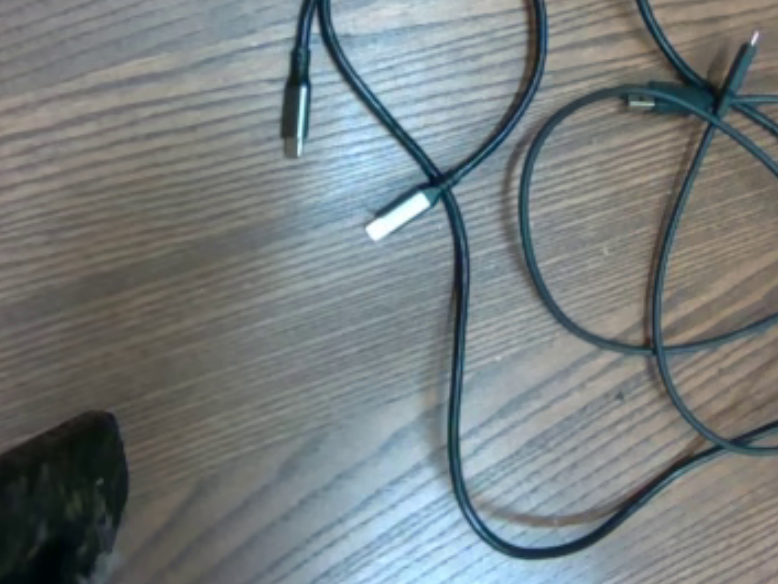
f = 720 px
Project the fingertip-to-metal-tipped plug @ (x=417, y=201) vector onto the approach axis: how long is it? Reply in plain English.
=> Estimated 19.7 cm.
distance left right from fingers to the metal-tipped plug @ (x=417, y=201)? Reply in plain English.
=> For the metal-tipped plug @ (x=417, y=201): 2.8 cm left.
